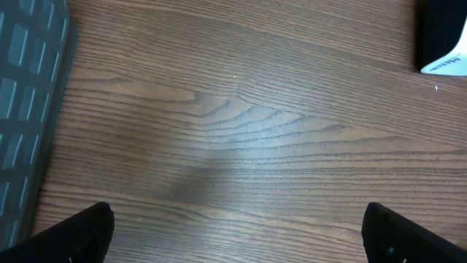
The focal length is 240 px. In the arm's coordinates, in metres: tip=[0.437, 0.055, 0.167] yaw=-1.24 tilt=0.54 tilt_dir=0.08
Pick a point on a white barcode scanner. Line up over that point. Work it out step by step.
White barcode scanner: at (445, 19)
Spot straight below the gripper: (209, 172)
Offset right in the image: about 0.266 m
Offset up in the image: about 0.179 m
Image right, in the arm's axes = (cos(yaw), sin(yaw)) = (cos(-1.24), sin(-1.24)) = (0.325, -0.946)
Image up, in the arm's axes = (-sin(yaw), cos(yaw)) = (0.946, 0.325)
Move = offset right * image right + offset up * image up = 0.266 * (0.325, -0.946) + 0.179 * (0.946, 0.325) = (0.256, -0.193) m
New position = tip + move = (0.437, 0.055) + (0.256, -0.193) = (0.693, -0.138) m
Distance to move = sqrt(0.256^2 + (-0.193)^2) = 0.321 m
Already lined up (within 0.02 m)? 0.321 >= 0.02, so no
